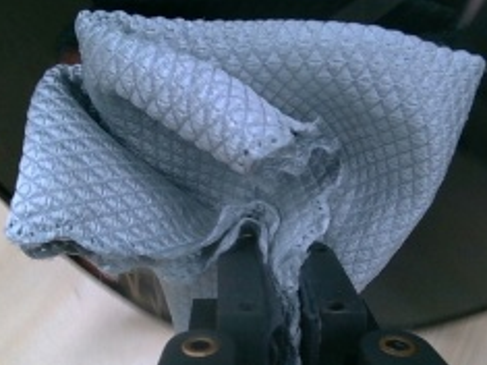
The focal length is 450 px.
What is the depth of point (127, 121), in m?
0.089
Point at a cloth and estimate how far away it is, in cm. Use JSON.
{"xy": [268, 125], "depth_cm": 8.2}
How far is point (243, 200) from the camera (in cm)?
9.9
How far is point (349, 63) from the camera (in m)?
0.082
